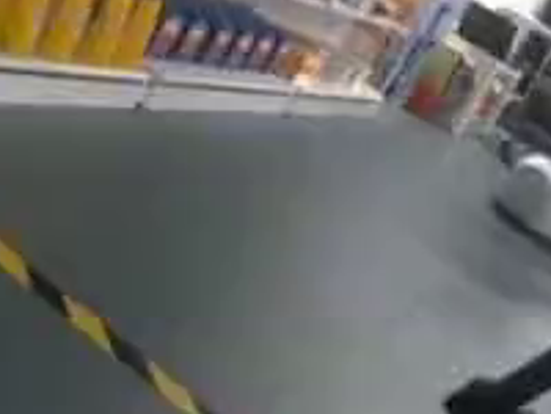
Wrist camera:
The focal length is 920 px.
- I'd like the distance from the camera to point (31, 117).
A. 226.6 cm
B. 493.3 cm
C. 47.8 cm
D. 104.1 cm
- A
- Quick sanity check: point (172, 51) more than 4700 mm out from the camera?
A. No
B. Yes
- A
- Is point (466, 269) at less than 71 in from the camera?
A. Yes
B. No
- B
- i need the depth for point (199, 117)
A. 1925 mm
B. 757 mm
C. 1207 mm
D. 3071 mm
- D
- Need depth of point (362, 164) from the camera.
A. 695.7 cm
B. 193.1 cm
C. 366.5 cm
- C
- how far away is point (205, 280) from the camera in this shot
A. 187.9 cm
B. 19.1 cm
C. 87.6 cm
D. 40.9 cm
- A
